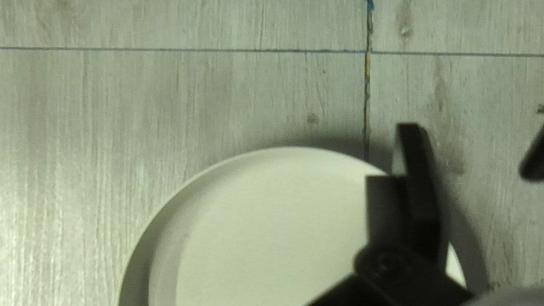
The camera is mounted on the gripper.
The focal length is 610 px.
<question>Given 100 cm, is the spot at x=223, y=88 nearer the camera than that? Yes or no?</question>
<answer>Yes</answer>
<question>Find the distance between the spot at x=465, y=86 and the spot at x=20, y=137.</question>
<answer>roughly 33.2 cm</answer>
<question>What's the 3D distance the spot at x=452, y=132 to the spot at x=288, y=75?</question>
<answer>They're about 12.9 cm apart.</answer>
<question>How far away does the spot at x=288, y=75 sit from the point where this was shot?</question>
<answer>45.3 cm from the camera.</answer>
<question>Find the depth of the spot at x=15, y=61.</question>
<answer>The spot at x=15, y=61 sits about 47.6 cm away.</answer>
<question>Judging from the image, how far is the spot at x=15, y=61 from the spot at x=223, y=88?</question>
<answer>They're about 15.4 cm apart.</answer>
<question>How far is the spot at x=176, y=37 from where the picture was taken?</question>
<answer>Roughly 46.2 cm.</answer>
